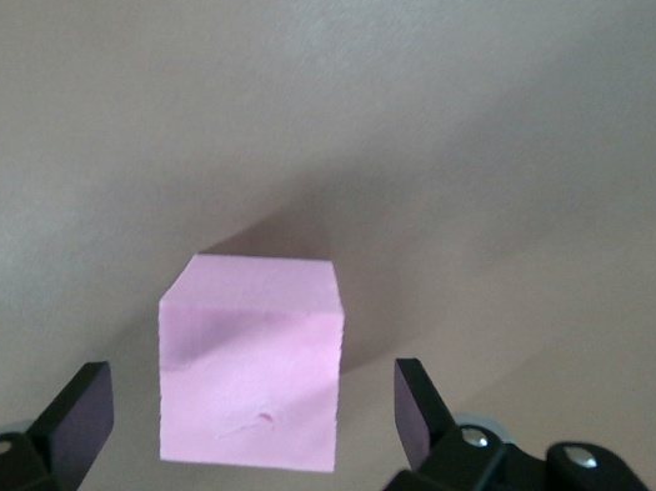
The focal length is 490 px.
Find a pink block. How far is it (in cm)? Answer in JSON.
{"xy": [250, 325], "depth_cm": 16.4}
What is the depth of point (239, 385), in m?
0.167
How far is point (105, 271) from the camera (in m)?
0.220
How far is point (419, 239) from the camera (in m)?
0.217
